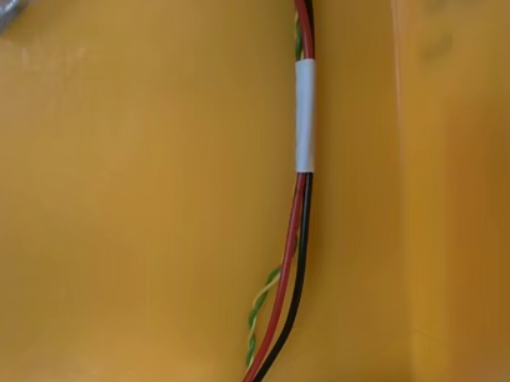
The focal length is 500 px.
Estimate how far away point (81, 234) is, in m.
0.115
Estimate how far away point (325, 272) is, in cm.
12.2
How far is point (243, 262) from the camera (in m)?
0.120
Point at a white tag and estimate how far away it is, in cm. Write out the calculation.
Position in the image: (306, 70)
Opposite edges: (304, 60), (304, 171)
Size in the image = 171 − 60 = 111 px
Physical size ≈ 2.3 cm
Distance = focal length × physical size ÷ size in the image = 500 × 2.3 ÷ 111 = 10.4 cm
